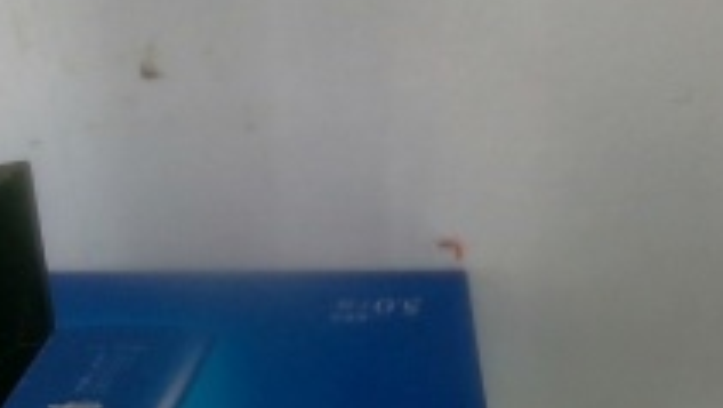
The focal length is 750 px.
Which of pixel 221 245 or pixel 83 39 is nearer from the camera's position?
pixel 83 39

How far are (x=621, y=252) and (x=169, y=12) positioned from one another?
19.7 centimetres

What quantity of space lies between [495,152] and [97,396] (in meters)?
0.163

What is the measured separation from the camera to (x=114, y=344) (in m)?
0.261

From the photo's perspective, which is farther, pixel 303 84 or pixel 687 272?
pixel 687 272

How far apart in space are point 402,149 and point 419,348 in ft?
0.249

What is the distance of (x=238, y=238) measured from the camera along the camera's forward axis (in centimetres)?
30.4

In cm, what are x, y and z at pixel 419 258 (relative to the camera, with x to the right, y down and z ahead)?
(2.3, 2.2, 30.4)

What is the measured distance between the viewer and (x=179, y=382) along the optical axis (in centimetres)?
23.9

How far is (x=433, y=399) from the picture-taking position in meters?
0.229

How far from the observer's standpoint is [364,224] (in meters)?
0.299

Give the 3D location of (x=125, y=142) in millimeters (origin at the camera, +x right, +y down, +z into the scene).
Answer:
(-93, -24, 289)

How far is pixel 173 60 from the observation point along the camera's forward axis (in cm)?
27.5

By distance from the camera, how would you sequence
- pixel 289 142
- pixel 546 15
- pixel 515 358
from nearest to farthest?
pixel 546 15 < pixel 289 142 < pixel 515 358

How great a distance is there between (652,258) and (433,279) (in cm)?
8.7

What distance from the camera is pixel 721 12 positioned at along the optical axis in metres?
0.259

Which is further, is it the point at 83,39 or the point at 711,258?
the point at 711,258

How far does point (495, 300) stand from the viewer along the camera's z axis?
1.017 ft

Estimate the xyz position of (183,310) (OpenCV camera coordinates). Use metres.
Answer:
(-0.068, 0.040, 0.282)

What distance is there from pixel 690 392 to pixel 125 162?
10.03 inches

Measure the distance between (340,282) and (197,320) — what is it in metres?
0.059

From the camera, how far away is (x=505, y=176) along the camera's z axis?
28.8cm

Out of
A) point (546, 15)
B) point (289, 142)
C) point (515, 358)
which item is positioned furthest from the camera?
point (515, 358)
